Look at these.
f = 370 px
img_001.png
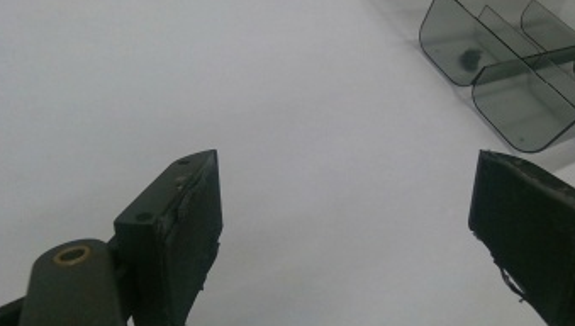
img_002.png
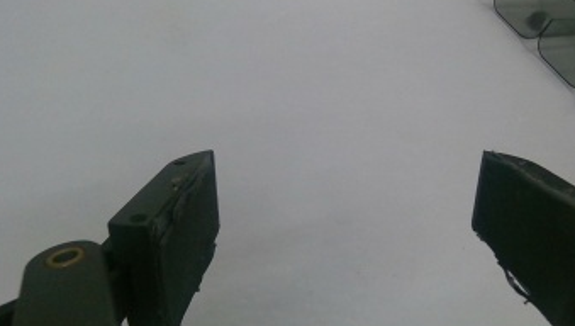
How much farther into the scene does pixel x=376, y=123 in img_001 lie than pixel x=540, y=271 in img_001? The depth gap between pixel x=540, y=271 in img_001 and the farther pixel x=376, y=123 in img_001 is 14.7 centimeters.
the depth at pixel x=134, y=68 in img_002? From the lens, pixel x=134, y=68 in img_002 is about 20.8 centimeters away.
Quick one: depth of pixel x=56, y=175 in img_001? Looking through the camera, pixel x=56, y=175 in img_001 is about 16.9 centimeters away.
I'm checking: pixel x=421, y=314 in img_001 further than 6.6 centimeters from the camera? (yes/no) yes
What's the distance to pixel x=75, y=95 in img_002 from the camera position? In camera coordinates, pixel x=75, y=95 in img_002 has a depth of 19.0 centimeters.
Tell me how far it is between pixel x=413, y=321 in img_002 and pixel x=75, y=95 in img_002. Straight-line distance, pixel x=413, y=321 in img_002 to pixel x=75, y=95 in img_002: 19.1 centimeters.
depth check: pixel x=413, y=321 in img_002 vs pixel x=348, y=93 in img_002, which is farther Of pixel x=413, y=321 in img_002 and pixel x=348, y=93 in img_002, the one farther from the camera is pixel x=348, y=93 in img_002.
